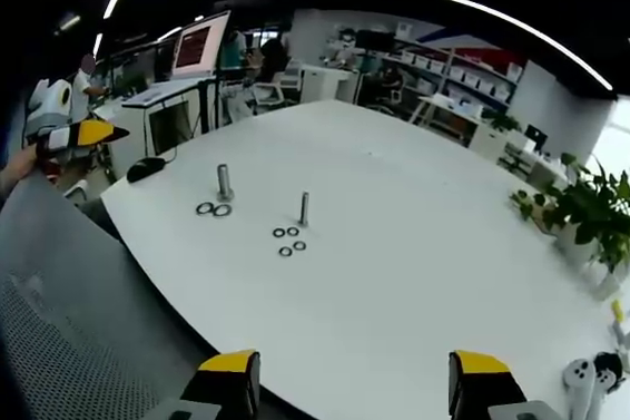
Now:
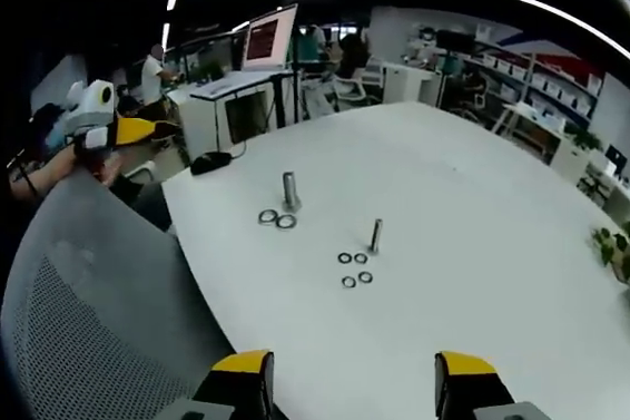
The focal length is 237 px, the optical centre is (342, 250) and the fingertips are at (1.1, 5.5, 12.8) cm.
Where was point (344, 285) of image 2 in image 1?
[281, 254]
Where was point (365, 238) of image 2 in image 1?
[295, 214]
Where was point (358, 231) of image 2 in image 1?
[288, 209]
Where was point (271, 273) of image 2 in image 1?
[214, 255]
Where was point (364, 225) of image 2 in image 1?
[293, 203]
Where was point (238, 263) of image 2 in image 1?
[183, 251]
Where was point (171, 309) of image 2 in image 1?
[127, 302]
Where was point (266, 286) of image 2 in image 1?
[211, 267]
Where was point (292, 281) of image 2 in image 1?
[234, 258]
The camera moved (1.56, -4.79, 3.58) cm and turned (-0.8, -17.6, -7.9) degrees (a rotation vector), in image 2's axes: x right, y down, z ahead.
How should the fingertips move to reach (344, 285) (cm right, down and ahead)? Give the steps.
Match in image 1: (281, 254)
Lens distortion: small
With the camera's turn undone = (281, 254) rotated by (0.8, 17.6, 7.9) degrees = (355, 247)
Shift in y = 247 - 285 = -38 px
Pixels from centre = 247 - 250 = -3 px
Depth = (focal length * move down - pixels from centre * move ahead) / shift = (237 * (-4.79) - (-3) * 3.58) / (-38) = (-1135.23 - (-10.74)) / (-38) = -1124.49 / (-38) = 29.6 cm
Right of the camera = (x - centre x) * depth / focal length = (344 - 342) * 29.6 / 237 = 0.2 cm
Down from the camera = (y - centre y) * depth / focal length = (285 - 250) * 29.6 / 237 = 4.4 cm
Offset = (right, down, depth) - fingertips = (0.2, 4.4, 29.6) - (1.1, 5.5, 12.8) = (-0.9, -1.1, 16.8) cm
Would the fingertips close on that exact spot? no
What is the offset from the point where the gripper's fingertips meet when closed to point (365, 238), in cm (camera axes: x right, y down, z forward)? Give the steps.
Match in image 1: (295, 214)
Lens distortion: too large to triangulate
Depth ~ 35.6 cm
Right of the camera = (x - centre x) * depth / focal length = (365 - 342) * 35.6 / 237 = 3.5 cm
Down from the camera = (y - centre y) * depth / focal length = (238 - 250) * 35.6 / 237 = -1.8 cm
Offset = (right, down, depth) - fingertips = (3.5, -1.8, 35.6) - (1.1, 5.5, 12.8) = (2.4, -7.3, 22.8) cm
Would the fingertips close on that exact spot? no
